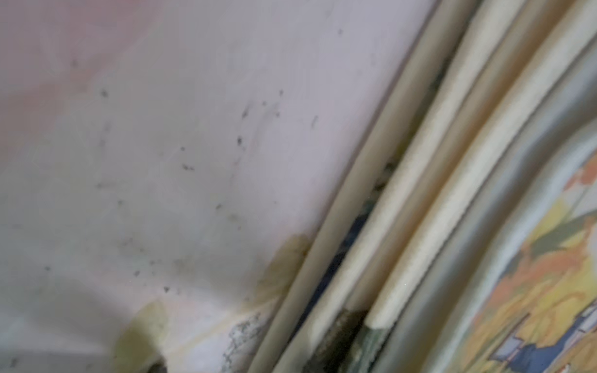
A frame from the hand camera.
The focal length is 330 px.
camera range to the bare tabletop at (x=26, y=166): 2.0 in
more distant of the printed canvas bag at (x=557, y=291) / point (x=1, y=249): the printed canvas bag at (x=557, y=291)
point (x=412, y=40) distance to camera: 3.3 in
